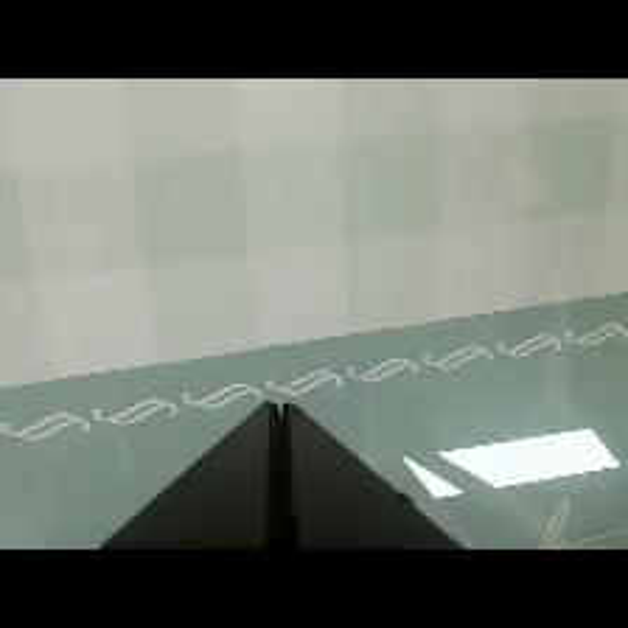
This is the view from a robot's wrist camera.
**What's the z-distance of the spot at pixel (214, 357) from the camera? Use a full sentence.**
The image puts the spot at pixel (214, 357) at a depth of 27.1 cm.

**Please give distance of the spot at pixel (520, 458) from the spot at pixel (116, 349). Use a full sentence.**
The spot at pixel (520, 458) and the spot at pixel (116, 349) are 19.5 cm apart.

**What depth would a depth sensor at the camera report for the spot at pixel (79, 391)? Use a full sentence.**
By my estimate, the spot at pixel (79, 391) is 26.2 cm from the camera.

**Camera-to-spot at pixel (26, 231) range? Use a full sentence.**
From the viewpoint of this photo, the spot at pixel (26, 231) is 24.1 cm away.

